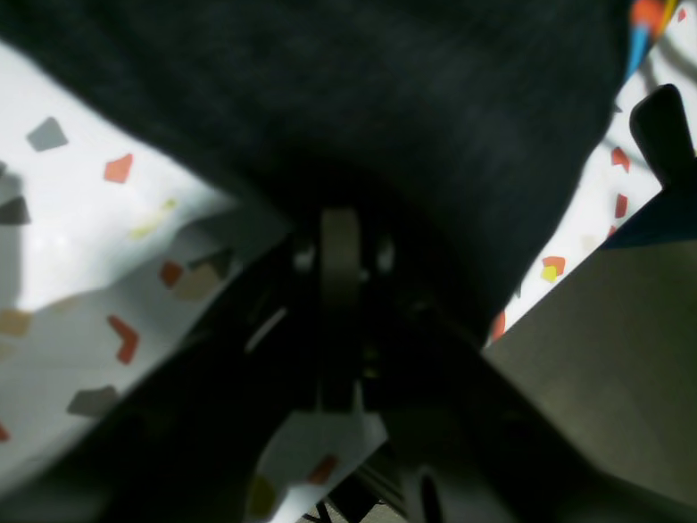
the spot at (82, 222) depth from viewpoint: 11 cm.
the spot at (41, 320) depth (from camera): 11 cm.
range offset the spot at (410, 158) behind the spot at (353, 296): 4 cm.
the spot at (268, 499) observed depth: 13 cm.
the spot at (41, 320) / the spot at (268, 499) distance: 7 cm.
